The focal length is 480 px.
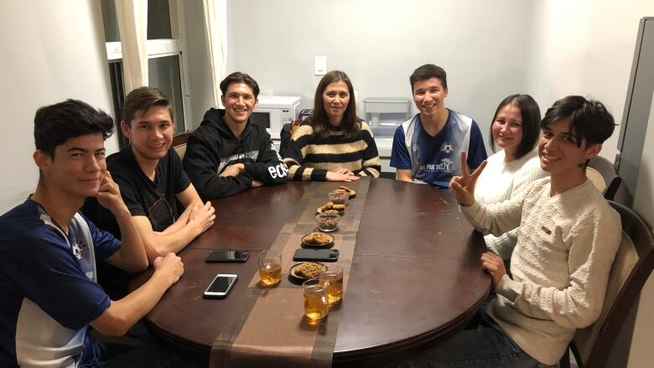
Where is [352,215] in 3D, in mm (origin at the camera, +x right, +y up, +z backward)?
(103, -125, -1924)

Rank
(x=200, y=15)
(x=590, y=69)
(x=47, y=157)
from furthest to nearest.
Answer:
(x=200, y=15)
(x=590, y=69)
(x=47, y=157)

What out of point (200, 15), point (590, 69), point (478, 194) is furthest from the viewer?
point (200, 15)

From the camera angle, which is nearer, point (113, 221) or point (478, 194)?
point (113, 221)

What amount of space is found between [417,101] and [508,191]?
0.93 metres

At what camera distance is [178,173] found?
1.99 metres

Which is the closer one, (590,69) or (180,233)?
(180,233)

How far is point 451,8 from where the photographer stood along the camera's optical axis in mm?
4031

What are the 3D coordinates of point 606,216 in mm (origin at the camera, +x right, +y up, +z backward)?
(784, -92, -1335)

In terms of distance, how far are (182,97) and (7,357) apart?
2.80m

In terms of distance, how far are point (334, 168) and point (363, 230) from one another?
3.22 ft

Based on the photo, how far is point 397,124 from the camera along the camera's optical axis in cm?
417

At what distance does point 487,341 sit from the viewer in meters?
1.44

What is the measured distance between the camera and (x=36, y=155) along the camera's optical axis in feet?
3.94

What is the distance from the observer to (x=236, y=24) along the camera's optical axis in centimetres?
424

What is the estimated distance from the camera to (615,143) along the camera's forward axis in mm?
2232

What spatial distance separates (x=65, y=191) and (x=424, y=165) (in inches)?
78.4

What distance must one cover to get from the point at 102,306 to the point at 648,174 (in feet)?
5.42

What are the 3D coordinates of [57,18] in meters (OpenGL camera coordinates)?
(-1.16, 0.71, -2.05)

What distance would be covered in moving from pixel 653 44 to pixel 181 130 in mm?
3107

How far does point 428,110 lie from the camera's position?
2.67 meters

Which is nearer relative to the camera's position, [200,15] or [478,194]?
[478,194]

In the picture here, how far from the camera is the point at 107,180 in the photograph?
4.68 ft
